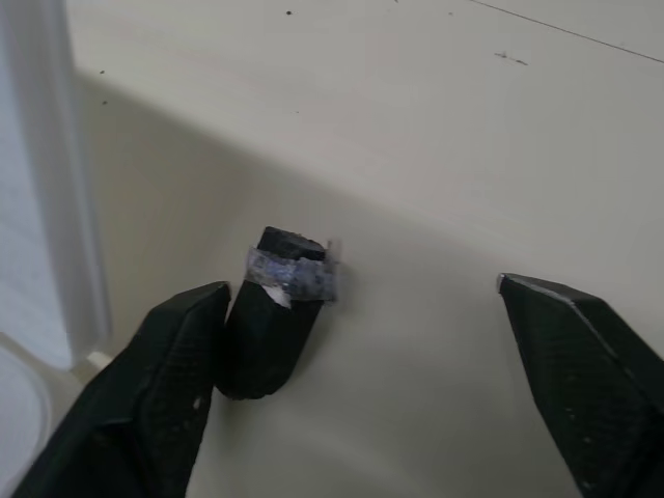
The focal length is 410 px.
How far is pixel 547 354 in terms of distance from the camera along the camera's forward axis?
0.08 m

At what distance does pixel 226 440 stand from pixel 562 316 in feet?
0.25

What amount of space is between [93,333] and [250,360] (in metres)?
0.03

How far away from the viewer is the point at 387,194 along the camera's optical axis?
0.12 metres

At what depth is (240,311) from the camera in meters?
0.09

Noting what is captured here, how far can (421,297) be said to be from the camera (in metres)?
0.11

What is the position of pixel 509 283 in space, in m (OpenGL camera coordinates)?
(0.042, -0.008, -0.094)

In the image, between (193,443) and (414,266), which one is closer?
(193,443)

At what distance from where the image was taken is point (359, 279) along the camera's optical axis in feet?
0.36

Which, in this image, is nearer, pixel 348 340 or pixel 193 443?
pixel 193 443

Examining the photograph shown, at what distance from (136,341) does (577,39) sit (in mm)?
193

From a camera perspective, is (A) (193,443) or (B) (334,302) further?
(B) (334,302)

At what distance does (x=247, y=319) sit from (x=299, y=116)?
81 mm

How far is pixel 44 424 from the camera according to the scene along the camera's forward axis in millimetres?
84

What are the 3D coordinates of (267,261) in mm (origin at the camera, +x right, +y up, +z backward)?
(-14, -3, -93)

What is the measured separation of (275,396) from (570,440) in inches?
2.42

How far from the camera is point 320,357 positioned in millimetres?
102

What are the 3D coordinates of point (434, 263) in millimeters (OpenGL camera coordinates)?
(30, -4, -113)

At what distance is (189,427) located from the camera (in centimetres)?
7.3

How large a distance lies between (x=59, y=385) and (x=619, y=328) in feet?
0.36

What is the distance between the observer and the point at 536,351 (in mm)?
84
